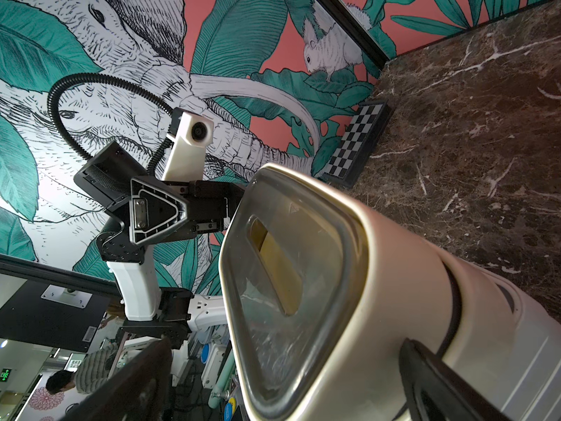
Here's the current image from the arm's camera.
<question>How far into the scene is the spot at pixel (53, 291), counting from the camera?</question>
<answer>72.6 cm.</answer>
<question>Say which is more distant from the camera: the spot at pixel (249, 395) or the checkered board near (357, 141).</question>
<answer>The checkered board near (357, 141).</answer>
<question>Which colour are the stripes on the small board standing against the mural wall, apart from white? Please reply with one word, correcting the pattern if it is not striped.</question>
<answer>Checkered</answer>
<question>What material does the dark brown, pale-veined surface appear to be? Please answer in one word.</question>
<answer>Marble</answer>
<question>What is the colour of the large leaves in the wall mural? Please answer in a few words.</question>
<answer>Teal green</answer>
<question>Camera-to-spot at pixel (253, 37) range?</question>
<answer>68.3 cm.</answer>
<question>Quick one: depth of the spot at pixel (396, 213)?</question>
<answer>54.2 cm.</answer>
